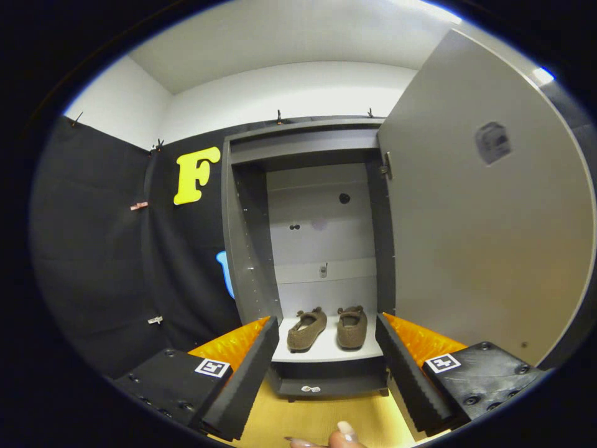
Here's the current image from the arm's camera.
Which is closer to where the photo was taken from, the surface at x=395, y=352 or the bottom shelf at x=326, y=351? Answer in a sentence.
The surface at x=395, y=352 is closer to the camera.
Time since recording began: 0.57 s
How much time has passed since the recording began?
0.57 s
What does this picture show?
A wide-angle view from a gripper facing an open cabinet with a pair of brown shoes inside.
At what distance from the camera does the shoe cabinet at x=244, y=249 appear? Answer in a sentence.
It's 463 millimeters away.
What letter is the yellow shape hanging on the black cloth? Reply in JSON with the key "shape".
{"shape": "letter F"}
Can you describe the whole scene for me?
A tall, dark-framed cabinet stands with its grey door swung open to the right, and a pair of brown shoes sits on a white shelf inside. Black cloth hangs to the left with a yellow letter F on it, and the gripper's two dark jaws with orange parts reach in from below. Part of someone's hand shows at the bottom edge.
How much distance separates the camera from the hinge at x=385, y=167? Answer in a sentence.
I'd say 359 millimeters.
